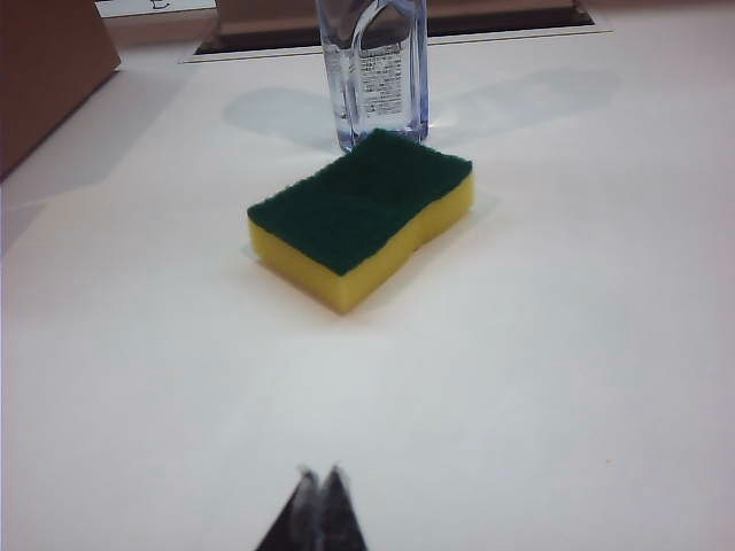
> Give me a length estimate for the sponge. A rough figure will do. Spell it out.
One hundred eight millimetres
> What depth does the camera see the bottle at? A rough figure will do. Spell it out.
Three hundred three millimetres
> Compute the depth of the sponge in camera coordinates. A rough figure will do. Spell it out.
Two hundred fifty-seven millimetres
